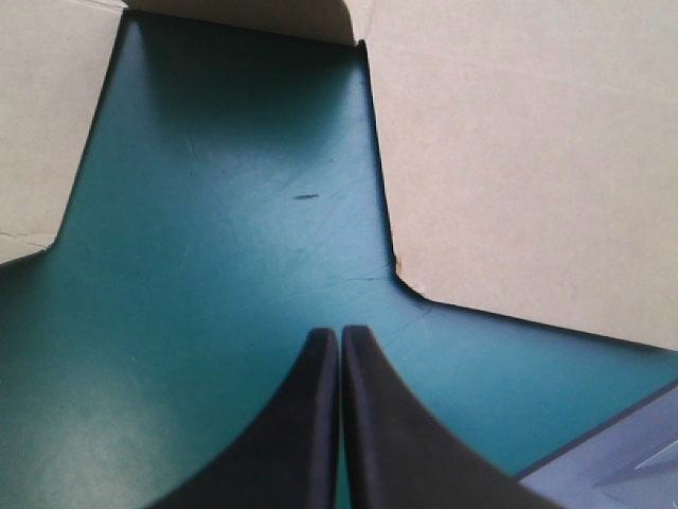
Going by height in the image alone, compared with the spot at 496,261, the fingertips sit lower.
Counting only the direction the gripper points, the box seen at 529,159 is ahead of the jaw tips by 4.4 inches.
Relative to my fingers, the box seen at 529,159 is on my right.
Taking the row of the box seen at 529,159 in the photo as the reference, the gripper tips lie below it.
